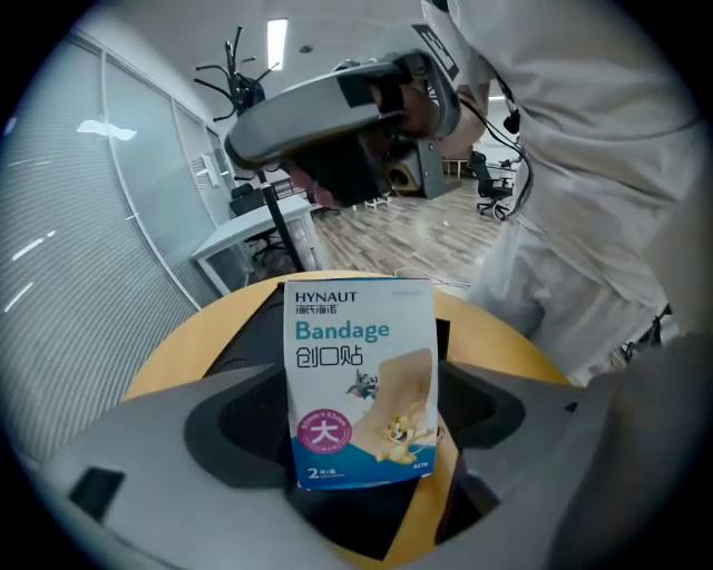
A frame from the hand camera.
Please tell me the depth of the bandage box seen at (359, 379) as seen from the camera. approximately 7.3 centimeters
Please tell me the depth of the spot at (301, 341) as seen from the camera. approximately 7.5 centimeters
Please tell me the depth of the spot at (404, 184) as seen from the camera. approximately 11.8 centimeters
Please tell me the depth of the spot at (455, 224) as seen from the camera. approximately 198.2 centimeters
Please tell me the depth of the spot at (208, 291) as seen from the camera. approximately 111.3 centimeters
Please tell me the depth of the spot at (362, 387) as seen from the camera. approximately 7.2 centimeters
Is the spot at (305, 382) set back farther from the camera than the spot at (409, 261)? True or false? false
